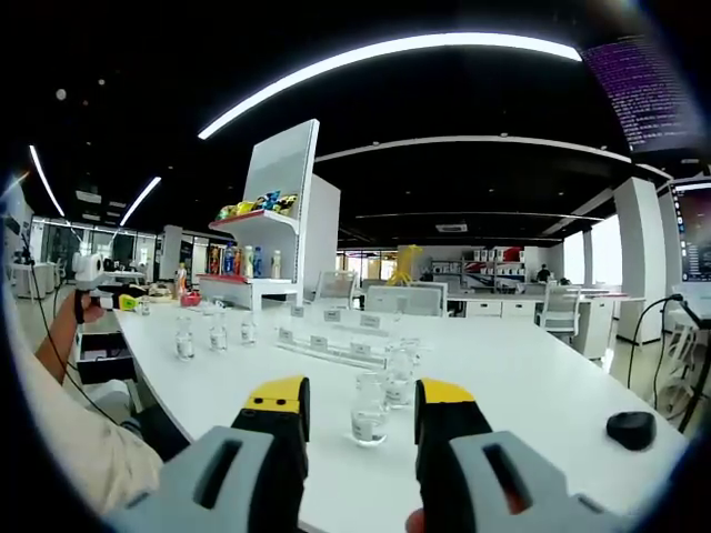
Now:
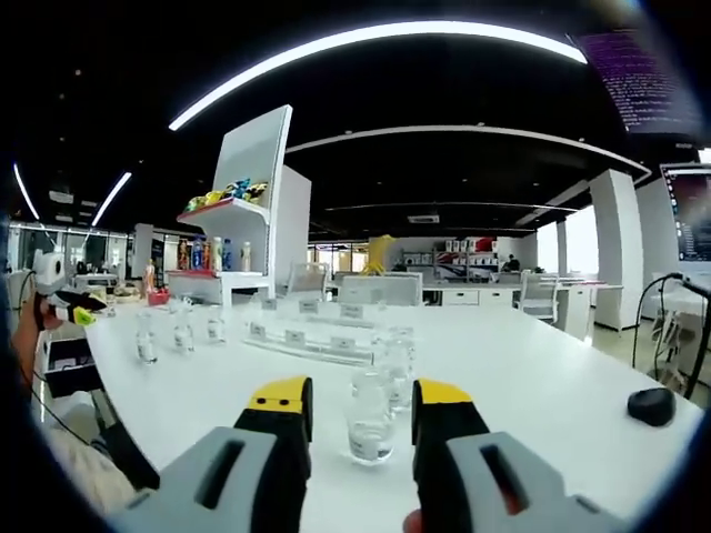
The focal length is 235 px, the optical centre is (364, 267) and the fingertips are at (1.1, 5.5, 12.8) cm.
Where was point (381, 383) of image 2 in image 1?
[379, 380]
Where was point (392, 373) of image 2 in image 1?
[396, 376]
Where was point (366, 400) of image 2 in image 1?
[366, 394]
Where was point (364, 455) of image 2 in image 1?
[363, 437]
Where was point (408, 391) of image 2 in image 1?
[409, 391]
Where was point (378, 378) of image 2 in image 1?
[377, 376]
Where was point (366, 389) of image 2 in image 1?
[366, 384]
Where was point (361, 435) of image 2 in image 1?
[362, 422]
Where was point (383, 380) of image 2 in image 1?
[382, 378]
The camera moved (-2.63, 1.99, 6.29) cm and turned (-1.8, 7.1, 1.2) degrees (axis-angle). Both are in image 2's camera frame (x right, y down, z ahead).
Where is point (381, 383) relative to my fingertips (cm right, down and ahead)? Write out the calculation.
Same point in image 1: (379, 380)
Lens distortion: small
Without the rotation = (379, 380) rotated by (1.8, -7.1, -1.2) degrees = (352, 371)
Parallax in x = 352 − 381 = -29 px
Pixels from centre = 352 − 364 = -12 px
Depth = (focal length × move right − pixels from centre × move ahead) / parallax = (235 × (-2.63) − (-12) × 6.29) / (-29) = (-618.05 − (-75.48)) / (-29) = -542.57 / (-29) = 18.7 cm
Right of the camera ≈ 1.4 cm
Down from the camera ≈ 10.2 cm
Offset = (right, down, depth) − fingertips = (1.4, 10.2, 18.7) − (1.1, 5.5, 12.8) = (0.3, 4.7, 5.9) cm
Would closing now pinch that exact spot? no
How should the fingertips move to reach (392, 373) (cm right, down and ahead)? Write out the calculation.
Same point in image 1: (396, 376)
Lens distortion: small
Without the rotation = (396, 376) rotated by (1.8, -7.1, -1.2) degrees = (369, 366)
Parallax in x = 369 − 392 = -23 px
Pixels from centre = 369 − 364 = 5 px
Depth = (focal length × move right − pixels from centre × move ahead) / parallax = (235 × (-2.63) − 5 × 6.29) / (-23) = (-618.05 − 31.45) / (-23) = -649.5 / (-23) = 28.2 cm
Right of the camera ≈ 3.6 cm
Down from the camera ≈ 13.9 cm
Offset = (right, down, depth) − fingertips = (3.6, 13.9, 28.2) − (1.1, 5.5, 12.8) = (2.5, 8.4, 15.4) cm
Would closing now pinch that exact spot? no
